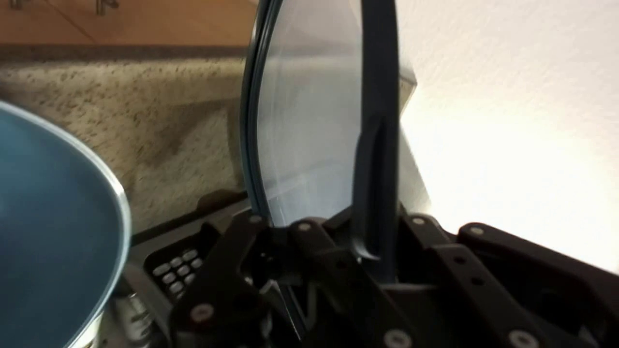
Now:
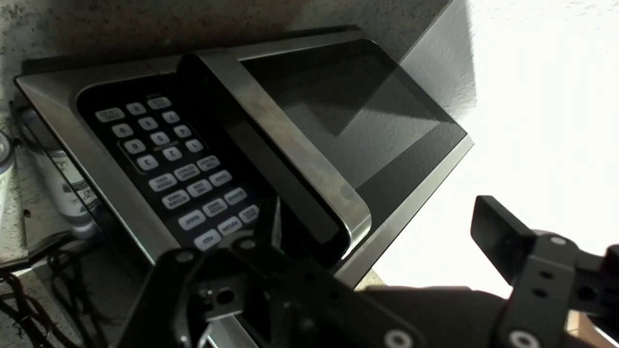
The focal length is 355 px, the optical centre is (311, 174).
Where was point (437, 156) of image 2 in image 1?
hidden
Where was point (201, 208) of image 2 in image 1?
hidden
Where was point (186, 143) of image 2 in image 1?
hidden
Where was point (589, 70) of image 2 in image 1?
[500, 170]
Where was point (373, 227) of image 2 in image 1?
hidden
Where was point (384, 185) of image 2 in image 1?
hidden
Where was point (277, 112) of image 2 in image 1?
hidden
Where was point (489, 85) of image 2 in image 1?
[437, 189]
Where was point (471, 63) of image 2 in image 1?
[419, 174]
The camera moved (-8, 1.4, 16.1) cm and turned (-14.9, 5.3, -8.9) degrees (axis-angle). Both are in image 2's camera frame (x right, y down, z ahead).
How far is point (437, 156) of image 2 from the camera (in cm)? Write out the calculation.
In image 1: hidden, so can't triangulate
Estimated depth ≈ 43.0 cm
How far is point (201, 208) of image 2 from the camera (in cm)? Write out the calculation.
In image 1: hidden, so can't triangulate
Estimated depth ≈ 23.6 cm
